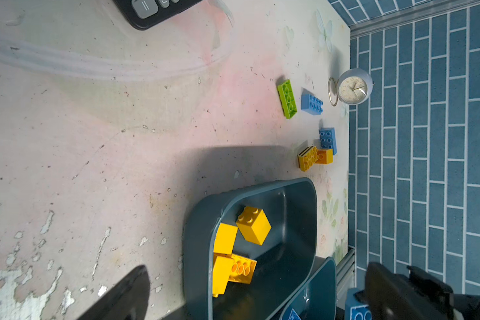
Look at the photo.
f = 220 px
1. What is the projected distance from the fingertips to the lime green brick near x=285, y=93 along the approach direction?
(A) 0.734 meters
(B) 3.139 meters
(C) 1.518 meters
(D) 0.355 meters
D
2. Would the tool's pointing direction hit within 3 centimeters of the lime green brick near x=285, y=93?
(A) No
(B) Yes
A
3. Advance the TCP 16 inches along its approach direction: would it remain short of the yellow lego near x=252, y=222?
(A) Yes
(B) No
B
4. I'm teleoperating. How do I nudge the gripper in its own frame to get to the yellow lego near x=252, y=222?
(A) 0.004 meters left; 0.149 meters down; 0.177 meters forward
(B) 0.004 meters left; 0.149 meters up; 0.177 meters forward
A
